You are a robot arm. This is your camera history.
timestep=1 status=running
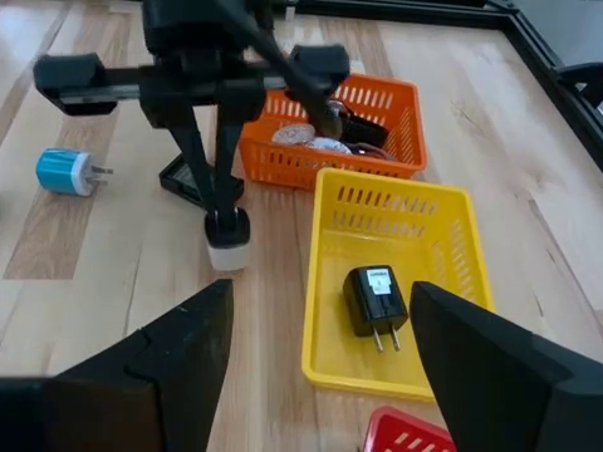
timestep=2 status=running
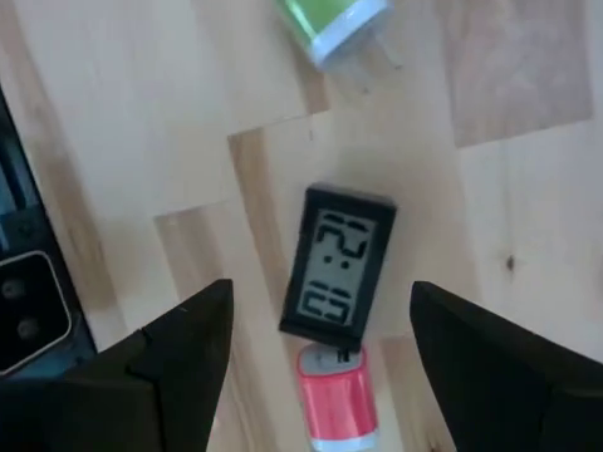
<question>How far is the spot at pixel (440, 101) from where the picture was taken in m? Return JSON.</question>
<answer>{"answer_m": 0.153}</answer>
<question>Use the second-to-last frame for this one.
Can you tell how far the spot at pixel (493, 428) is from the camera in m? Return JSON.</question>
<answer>{"answer_m": 0.072}</answer>
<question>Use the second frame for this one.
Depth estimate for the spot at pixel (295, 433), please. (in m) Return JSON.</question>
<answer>{"answer_m": 0.197}</answer>
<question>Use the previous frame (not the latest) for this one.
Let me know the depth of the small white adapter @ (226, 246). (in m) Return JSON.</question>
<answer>{"answer_m": 0.270}</answer>
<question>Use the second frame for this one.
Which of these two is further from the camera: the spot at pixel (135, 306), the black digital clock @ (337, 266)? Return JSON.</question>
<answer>{"answer": "spot at pixel (135, 306)"}</answer>
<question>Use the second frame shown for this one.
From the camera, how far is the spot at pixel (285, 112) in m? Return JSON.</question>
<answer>{"answer_m": 0.162}</answer>
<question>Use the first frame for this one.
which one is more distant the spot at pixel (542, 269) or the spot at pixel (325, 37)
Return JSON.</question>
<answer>{"answer": "spot at pixel (325, 37)"}</answer>
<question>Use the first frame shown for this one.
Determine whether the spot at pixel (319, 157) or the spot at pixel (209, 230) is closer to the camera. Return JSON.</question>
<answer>{"answer": "spot at pixel (209, 230)"}</answer>
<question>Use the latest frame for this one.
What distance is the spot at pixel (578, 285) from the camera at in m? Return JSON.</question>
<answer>{"answer_m": 0.161}</answer>
